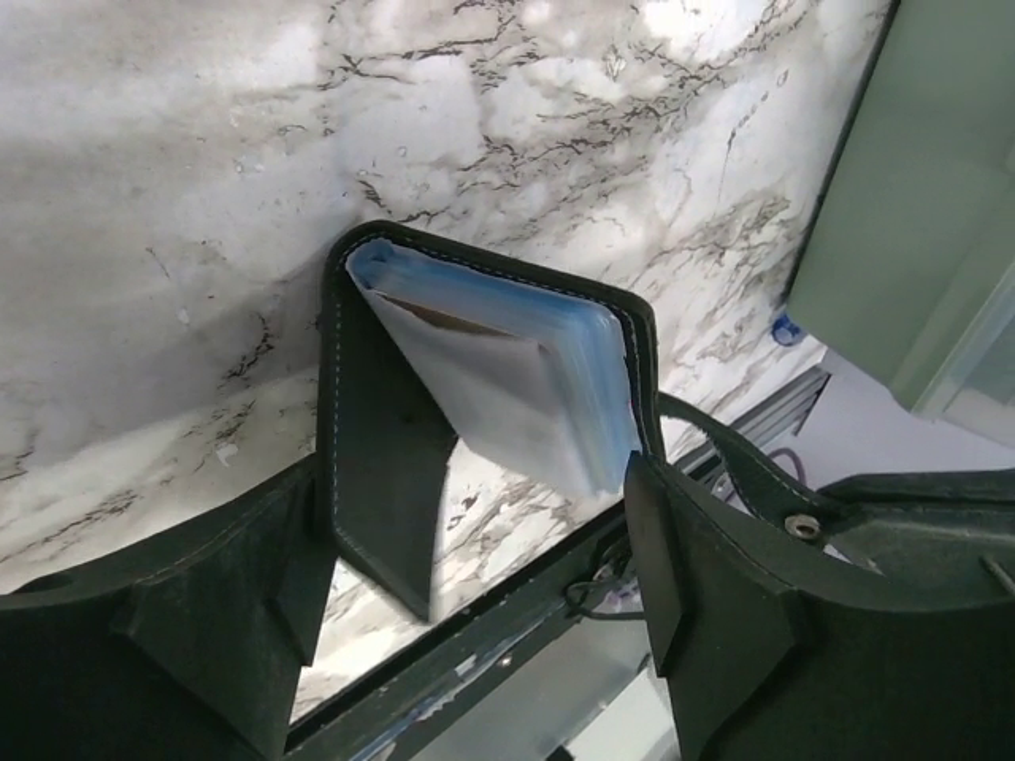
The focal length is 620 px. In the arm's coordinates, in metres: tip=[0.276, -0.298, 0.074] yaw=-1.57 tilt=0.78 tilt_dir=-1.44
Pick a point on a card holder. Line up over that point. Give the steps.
Card holder: at (386, 435)
Spot straight below the gripper: (400, 396)
Offset right in the image ≈ -0.010 m
Offset up in the image ≈ -0.004 m
Image right, in the arm's axes = (cos(yaw), sin(yaw)) = (cos(-1.57), sin(-1.57)) = (0.001, -1.000)
Image up, in the arm's axes = (-sin(yaw), cos(yaw)) = (1.000, 0.001)
Move = offset right * image right + offset up * image up = -0.010 * (0.001, -1.000) + (-0.004) * (1.000, 0.001) = (-0.004, 0.010) m
Goal = tip + move = (0.276, -0.298) + (-0.004, 0.010) = (0.272, -0.288) m
Distance to move = sqrt((-0.004)^2 + 0.010^2) = 0.011 m
Lined up before moving (within 0.02 m)? 0.011 < 0.02, so yes
